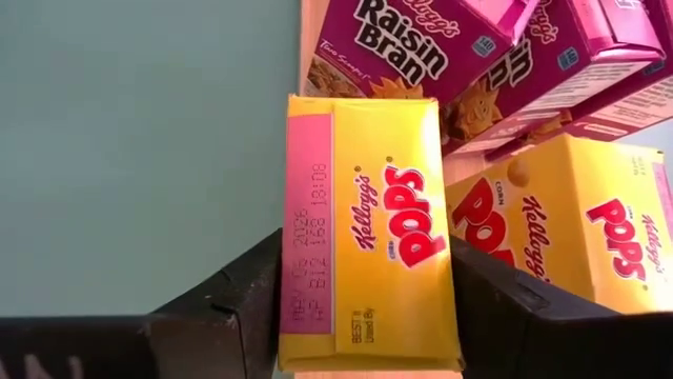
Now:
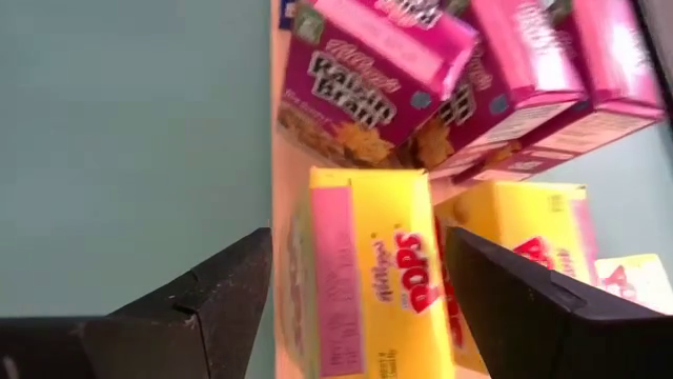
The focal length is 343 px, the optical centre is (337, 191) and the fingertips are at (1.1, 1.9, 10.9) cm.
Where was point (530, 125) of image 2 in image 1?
[592, 90]
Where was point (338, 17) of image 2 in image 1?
out of view
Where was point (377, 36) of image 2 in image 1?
out of view
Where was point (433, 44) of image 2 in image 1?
out of view
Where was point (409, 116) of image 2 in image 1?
[465, 68]
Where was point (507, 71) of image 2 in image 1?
[581, 19]
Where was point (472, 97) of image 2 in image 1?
[530, 54]
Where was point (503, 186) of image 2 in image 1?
[577, 143]
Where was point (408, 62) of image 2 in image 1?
[473, 1]
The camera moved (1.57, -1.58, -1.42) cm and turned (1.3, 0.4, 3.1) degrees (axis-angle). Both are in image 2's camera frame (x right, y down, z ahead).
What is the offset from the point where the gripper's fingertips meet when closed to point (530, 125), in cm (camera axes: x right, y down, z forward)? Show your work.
Same point in image 1: (592, 90)
Lens distortion: small
Without the rotation = (592, 90) rotated by (-1.3, -0.4, -3.1) degrees = (581, 86)
Shift in x = 581 − 530 = 51 px
Pixels from centre = 581 − 337 = 244 px
Depth = (focal length × move right − pixels from centre × move ahead) / shift = (343 × 1.57 − 244 × (-1.42)) / 51 = (538.51 − (-346.48)) / 51 = 884.99 / 51 = 17.4 cm
Right of the camera = (x − centre x) × depth / focal length = (530 − 337) × 17.4 / 343 = 9.8 cm
Down from the camera = (y − centre y) × depth / focal length = (125 − 191) × 17.4 / 343 = -3.3 cm
Offset = (right, down, depth) − fingertips = (9.8, -3.3, 17.4) − (1.1, 1.9, 10.9) = (8.7, -5.2, 6.5) cm
Is that point where the fingertips would close? no
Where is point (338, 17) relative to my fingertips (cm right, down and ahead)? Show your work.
Same point in image 1: out of view, so can't triangulate
Depth ≈ 13.3 cm
Right of the camera = (x − centre x) × depth / focal length = (338 − 337) × 13.3 / 343 = 0.0 cm
Down from the camera = (y − centre y) × depth / focal length = (17 − 191) × 13.3 / 343 = -6.7 cm
Offset = (right, down, depth) − fingertips = (0.0, -6.7, 13.3) − (1.1, 1.9, 10.9) = (-1.1, -8.6, 2.4) cm
Is that point where the fingertips would close? no
